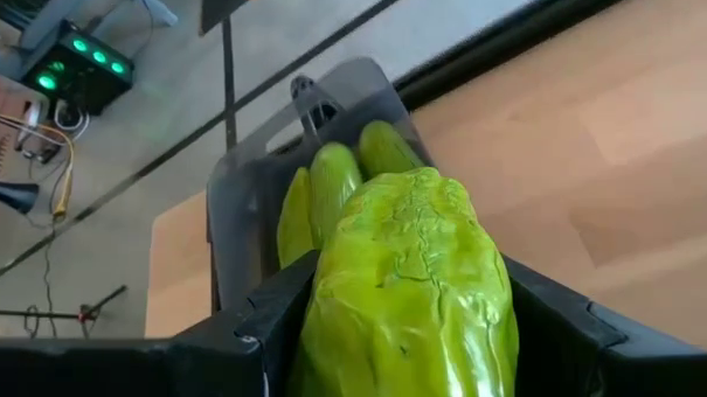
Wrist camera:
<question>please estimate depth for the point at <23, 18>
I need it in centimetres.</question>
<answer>From where the picture was taken, the point at <23, 18> is about 265.1 cm away.</answer>
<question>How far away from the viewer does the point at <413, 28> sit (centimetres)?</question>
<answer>Along the camera's viewing axis, the point at <413, 28> is 139.9 cm out.</answer>
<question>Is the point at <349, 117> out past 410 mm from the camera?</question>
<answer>no</answer>
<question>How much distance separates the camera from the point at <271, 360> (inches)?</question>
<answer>The point at <271, 360> lies at roughly 2.6 in from the camera.</answer>
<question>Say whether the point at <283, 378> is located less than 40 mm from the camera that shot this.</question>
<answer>no</answer>
